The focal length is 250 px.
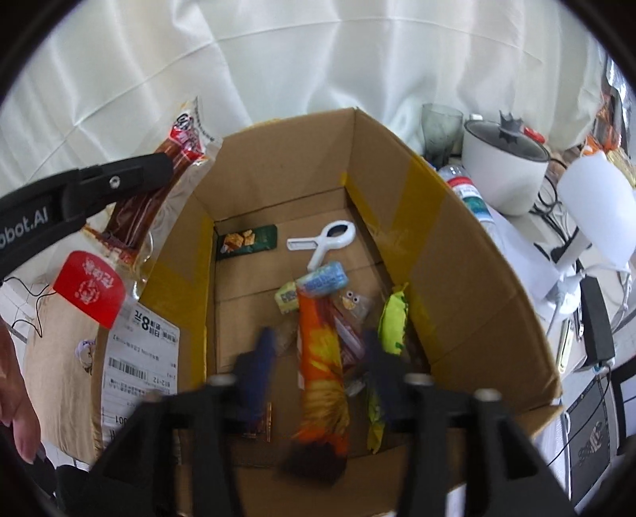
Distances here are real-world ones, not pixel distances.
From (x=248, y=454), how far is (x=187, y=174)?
254mm

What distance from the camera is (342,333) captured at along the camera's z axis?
218mm

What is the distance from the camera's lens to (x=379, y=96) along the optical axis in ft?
1.02

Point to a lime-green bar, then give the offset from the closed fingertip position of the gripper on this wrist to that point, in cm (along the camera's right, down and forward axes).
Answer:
[394, 322], offset (6.6, 0.9, 7.6)

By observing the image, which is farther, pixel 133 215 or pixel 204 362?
pixel 204 362

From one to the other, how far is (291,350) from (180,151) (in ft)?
0.71

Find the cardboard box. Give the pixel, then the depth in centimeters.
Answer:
[469,278], 13.2 centimeters

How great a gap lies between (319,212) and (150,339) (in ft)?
0.97

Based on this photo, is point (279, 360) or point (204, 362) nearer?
point (204, 362)

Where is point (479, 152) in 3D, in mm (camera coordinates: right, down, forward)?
(258, -188, 292)

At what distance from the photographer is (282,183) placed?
1.050ft

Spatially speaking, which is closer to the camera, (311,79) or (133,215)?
(133,215)

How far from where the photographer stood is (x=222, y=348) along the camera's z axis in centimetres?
26.6

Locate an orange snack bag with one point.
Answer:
(320,358)

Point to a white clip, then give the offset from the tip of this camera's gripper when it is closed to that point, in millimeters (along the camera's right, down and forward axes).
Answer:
(330, 239), offset (15, -79, 194)

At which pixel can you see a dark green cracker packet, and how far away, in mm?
(247,243), 344 mm

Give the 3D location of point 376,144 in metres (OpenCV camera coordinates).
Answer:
(0.061, -0.133, 0.225)

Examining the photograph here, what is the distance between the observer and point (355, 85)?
0.987ft

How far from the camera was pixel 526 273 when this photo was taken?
234 mm

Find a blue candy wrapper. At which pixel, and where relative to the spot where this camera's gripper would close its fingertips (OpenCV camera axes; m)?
[324,278], offset (0.005, -0.028, 0.124)

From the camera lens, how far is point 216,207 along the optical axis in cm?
32.4

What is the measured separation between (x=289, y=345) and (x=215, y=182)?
0.755 feet

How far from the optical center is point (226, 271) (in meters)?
0.33
